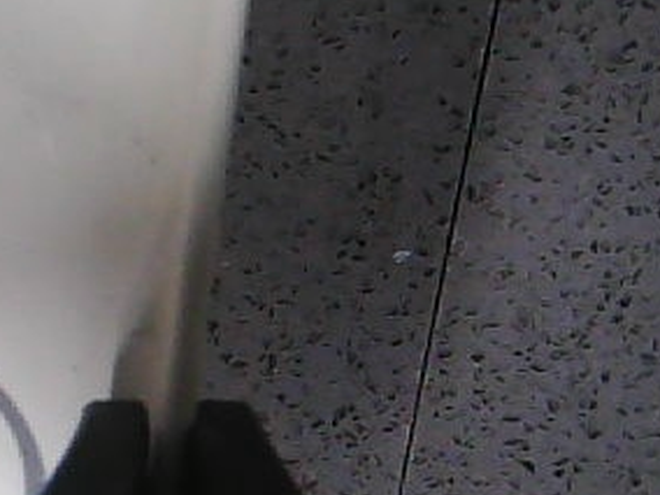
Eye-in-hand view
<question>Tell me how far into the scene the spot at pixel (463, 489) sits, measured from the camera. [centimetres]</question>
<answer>26.5 centimetres.</answer>
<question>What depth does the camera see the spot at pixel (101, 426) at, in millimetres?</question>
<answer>107 millimetres.</answer>
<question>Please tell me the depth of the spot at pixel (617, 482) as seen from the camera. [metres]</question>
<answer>0.264 metres.</answer>
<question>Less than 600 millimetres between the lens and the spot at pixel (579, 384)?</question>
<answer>Yes.</answer>
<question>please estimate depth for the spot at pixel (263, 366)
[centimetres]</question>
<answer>26.5 centimetres.</answer>
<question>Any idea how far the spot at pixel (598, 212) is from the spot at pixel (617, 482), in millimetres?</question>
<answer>58 millimetres.</answer>
